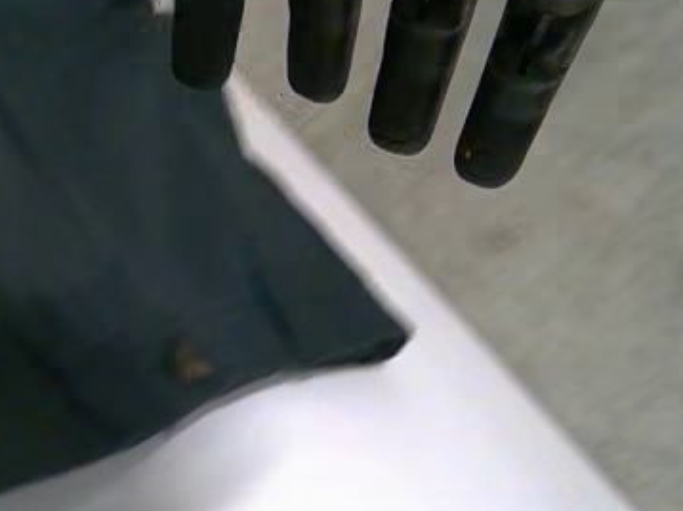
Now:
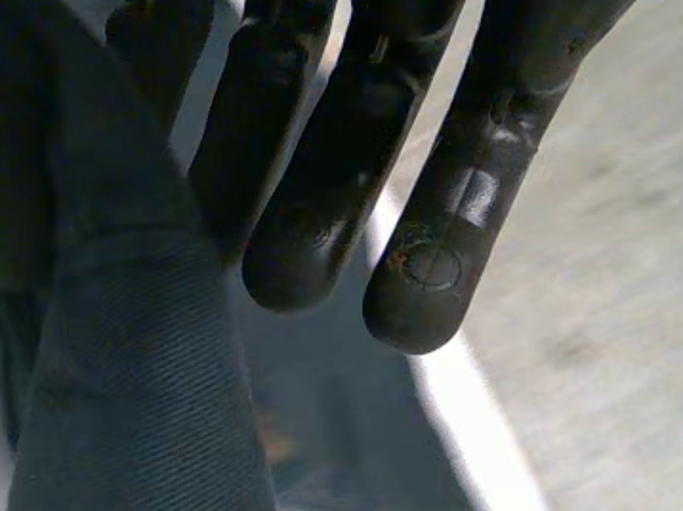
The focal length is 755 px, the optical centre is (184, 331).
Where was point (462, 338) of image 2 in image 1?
[406, 255]
